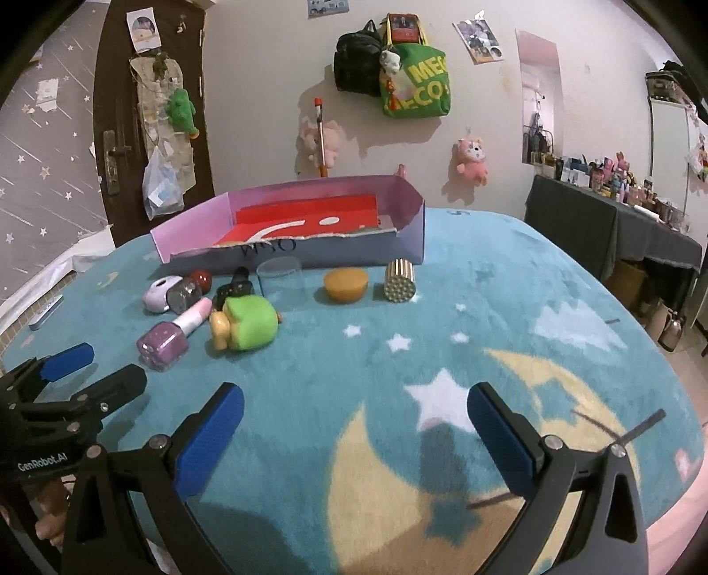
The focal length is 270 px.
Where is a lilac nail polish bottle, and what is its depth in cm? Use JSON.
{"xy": [171, 339], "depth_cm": 16.2}
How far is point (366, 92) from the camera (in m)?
0.960
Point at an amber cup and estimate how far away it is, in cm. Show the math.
Position in the image: (346, 285)
Endpoints: (324, 285), (367, 285)
Size in the image = 367 - 324 = 43 px
Actual size: about 3.5 cm
Depth = focal length * actual size / size in the image = 270 * 3.5 / 43 = 22.0 cm
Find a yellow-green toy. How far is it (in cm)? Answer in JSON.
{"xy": [246, 327], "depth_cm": 15.8}
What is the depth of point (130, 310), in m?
0.234
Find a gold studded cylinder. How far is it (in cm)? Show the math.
Position in the image: (399, 281)
Endpoints: (384, 280), (414, 280)
Size in the image = 414 - 384 = 30 px
Actual size: about 2.3 cm
Depth = focal length * actual size / size in the image = 270 * 2.3 / 30 = 20.7 cm
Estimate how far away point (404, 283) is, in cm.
20.5
